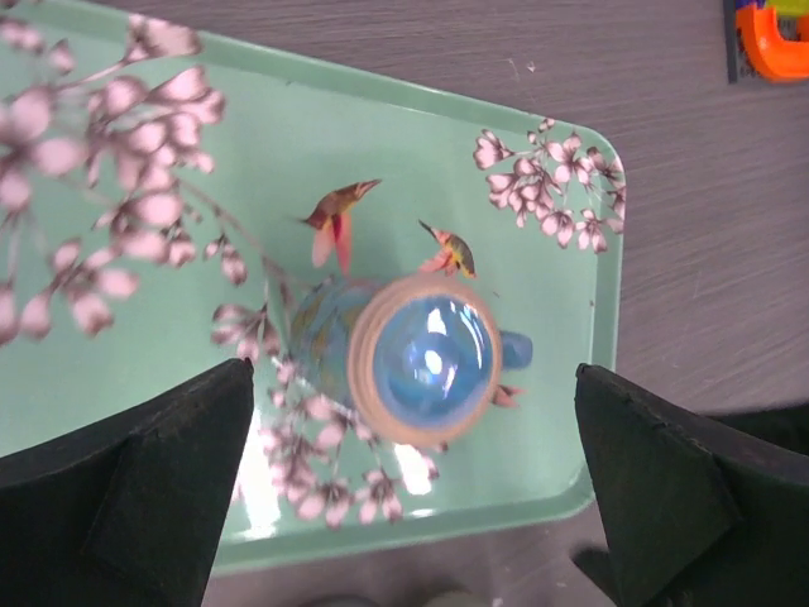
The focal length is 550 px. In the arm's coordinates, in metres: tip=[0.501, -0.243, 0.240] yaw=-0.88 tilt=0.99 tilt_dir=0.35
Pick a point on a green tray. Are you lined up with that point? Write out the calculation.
Green tray: pixel (267, 127)
Where the gripper would land if lowered vertically: (262, 345)
Offset right in the picture ~ -0.001 m
Offset up in the picture ~ 0.133 m
Picture right, in the arm's axes = (cos(yaw), sin(yaw)) = (cos(-0.88), sin(-0.88)) = (0.637, -0.771)
Picture up, in the arm's axes = (-sin(yaw), cos(yaw)) = (0.771, 0.637)
Move = offset right * picture right + offset up * picture up = -0.001 * (0.637, -0.771) + 0.133 * (0.771, 0.637) = (0.102, 0.085) m
Target = tip + move = (0.501, -0.243) + (0.102, 0.085) = (0.603, -0.158) m
Length of the move = sqrt(0.102**2 + 0.085**2) = 0.133 m
Lined up (within 0.02 m)? 0.133 >= 0.02, so no
